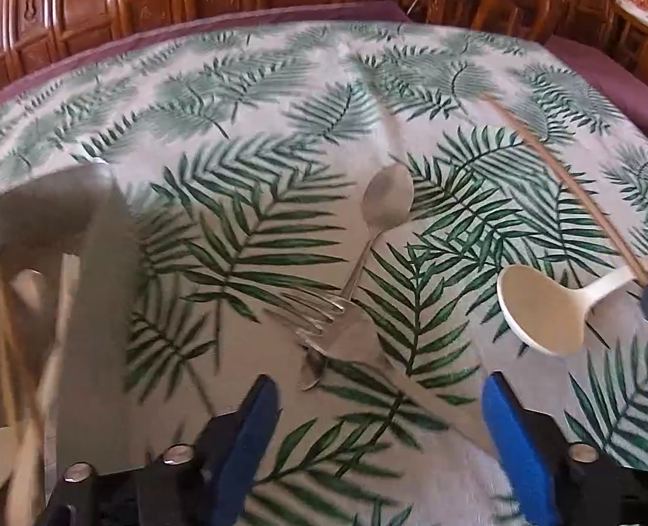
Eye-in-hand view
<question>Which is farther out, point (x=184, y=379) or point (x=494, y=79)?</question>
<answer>Point (x=494, y=79) is further.</answer>
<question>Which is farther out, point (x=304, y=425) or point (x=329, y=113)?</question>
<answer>Point (x=329, y=113) is further.</answer>
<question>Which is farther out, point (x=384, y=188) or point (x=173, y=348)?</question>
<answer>Point (x=384, y=188) is further.</answer>
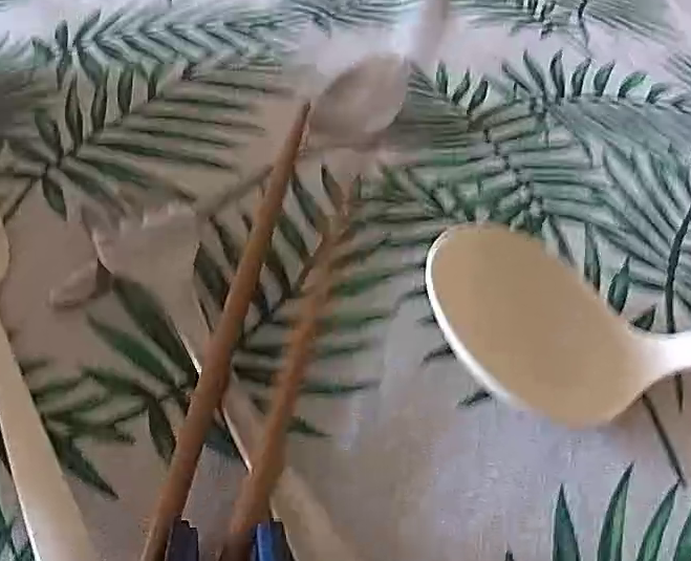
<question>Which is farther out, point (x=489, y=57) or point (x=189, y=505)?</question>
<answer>Point (x=489, y=57) is further.</answer>
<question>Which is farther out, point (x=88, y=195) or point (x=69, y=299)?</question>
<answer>Point (x=88, y=195) is further.</answer>
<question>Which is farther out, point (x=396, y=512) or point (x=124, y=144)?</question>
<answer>Point (x=124, y=144) is further.</answer>
